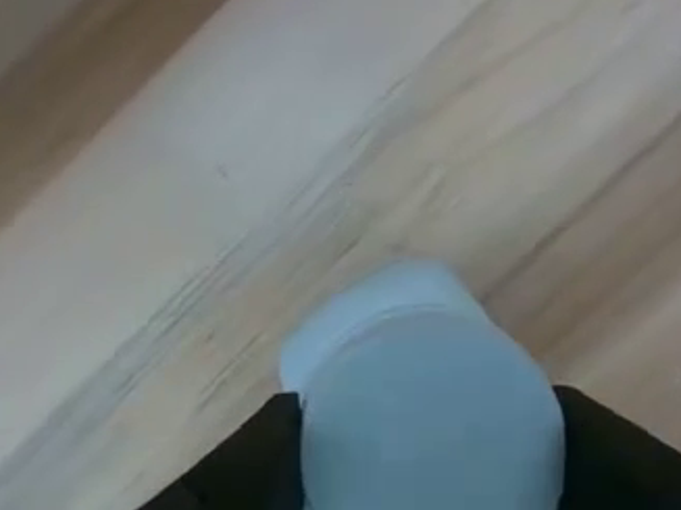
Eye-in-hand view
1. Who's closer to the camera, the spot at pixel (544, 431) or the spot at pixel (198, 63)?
the spot at pixel (544, 431)
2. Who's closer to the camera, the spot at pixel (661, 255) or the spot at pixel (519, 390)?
the spot at pixel (519, 390)
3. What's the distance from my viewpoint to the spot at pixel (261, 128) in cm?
approx. 17.3 cm
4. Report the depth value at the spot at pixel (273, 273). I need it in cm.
approx. 17.4 cm
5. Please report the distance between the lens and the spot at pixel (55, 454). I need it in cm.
approx. 18.0 cm
